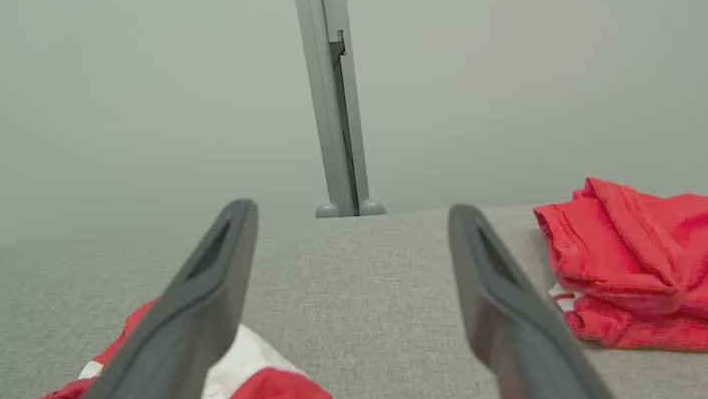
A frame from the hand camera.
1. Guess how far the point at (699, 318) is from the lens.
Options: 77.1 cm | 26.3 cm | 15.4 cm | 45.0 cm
26.3 cm
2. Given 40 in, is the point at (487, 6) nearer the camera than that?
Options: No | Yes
Yes
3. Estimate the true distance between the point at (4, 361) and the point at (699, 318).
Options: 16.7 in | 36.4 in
16.7 in
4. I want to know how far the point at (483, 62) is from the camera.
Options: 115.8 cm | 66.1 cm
66.1 cm
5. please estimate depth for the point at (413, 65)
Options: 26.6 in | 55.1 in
26.6 in
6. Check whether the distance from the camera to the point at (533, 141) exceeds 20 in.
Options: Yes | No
Yes
